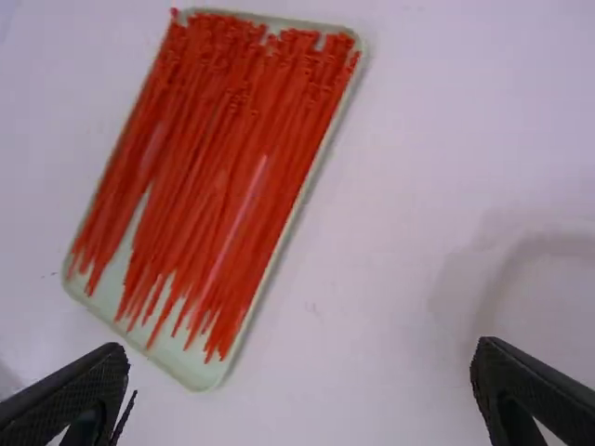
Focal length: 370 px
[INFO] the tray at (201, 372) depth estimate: 34.7 cm
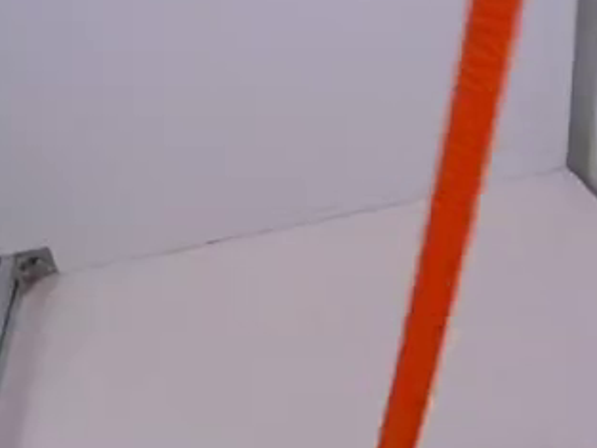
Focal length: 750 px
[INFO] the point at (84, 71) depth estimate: 75.1 cm
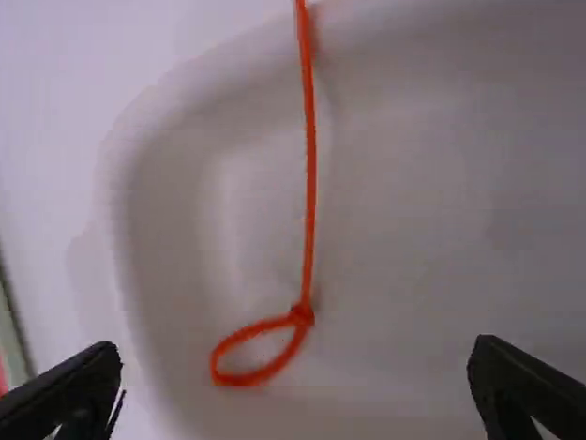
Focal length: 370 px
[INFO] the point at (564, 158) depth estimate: 10.3 cm
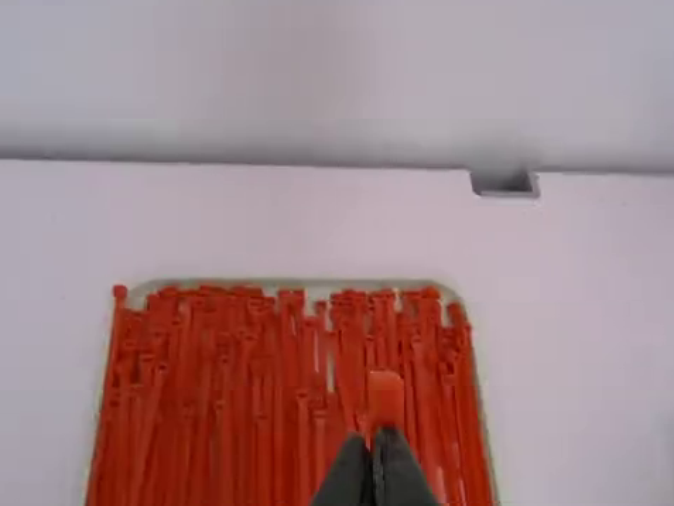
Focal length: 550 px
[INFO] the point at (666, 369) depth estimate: 43.0 cm
